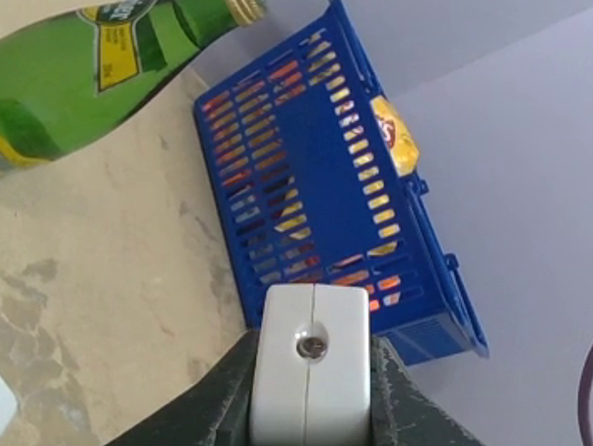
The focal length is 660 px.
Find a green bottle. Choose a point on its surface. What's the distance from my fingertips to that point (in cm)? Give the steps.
Where the fingertips would meet: at (317, 349), depth ≈ 14.8 cm
Green bottle: at (47, 89), depth ≈ 32.7 cm
Ahead = object depth - fingertip depth = 32.7 - 14.8 = 17.9 cm
Right of the fingertips ≈ -14.6 cm
Down from the fingertips ≈ -10.1 cm
Straight-line distance = √(ahead² + right² + down²) = √(17.9² + (-14.6)² + (-10.1)²) = 25.2 cm
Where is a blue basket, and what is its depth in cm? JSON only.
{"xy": [315, 203], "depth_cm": 66.2}
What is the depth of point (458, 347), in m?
0.746
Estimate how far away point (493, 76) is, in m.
0.993
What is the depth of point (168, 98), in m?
0.698
